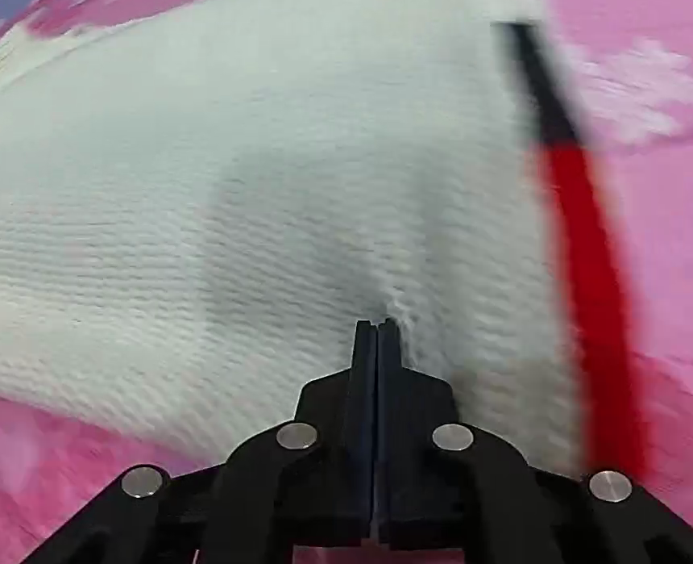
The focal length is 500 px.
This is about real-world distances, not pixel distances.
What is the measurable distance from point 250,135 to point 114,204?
5.7 centimetres

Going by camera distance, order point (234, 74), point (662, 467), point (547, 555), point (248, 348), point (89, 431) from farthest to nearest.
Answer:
point (234, 74) > point (89, 431) > point (248, 348) > point (662, 467) > point (547, 555)

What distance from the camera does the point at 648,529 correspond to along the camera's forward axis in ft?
0.184

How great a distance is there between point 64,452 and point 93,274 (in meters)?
0.069

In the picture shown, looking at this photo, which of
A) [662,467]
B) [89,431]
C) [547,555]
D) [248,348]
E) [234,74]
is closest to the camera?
[547,555]

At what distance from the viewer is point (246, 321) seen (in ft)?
0.465

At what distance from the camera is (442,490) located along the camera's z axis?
7.4 cm

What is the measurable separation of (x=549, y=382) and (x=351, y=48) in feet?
0.467

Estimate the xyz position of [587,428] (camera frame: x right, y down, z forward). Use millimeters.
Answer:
(58, 38, 109)

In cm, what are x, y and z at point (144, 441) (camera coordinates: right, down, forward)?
(-6.4, 5.1, 14.3)

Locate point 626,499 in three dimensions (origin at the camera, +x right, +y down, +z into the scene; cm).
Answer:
(4.2, 3.5, 6.3)

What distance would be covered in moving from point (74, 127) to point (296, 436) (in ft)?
0.649

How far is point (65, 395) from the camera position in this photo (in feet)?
0.479

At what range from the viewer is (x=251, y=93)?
0.181 meters

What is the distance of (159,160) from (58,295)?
6.4 cm

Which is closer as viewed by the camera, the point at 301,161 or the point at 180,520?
the point at 180,520

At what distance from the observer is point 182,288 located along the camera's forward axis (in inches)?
5.91

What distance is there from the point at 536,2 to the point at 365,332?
0.184m

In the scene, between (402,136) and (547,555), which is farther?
(402,136)

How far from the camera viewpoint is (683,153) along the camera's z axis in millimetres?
143

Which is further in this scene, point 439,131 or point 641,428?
point 439,131

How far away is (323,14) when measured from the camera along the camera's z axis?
0.639 ft

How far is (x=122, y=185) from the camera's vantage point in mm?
173
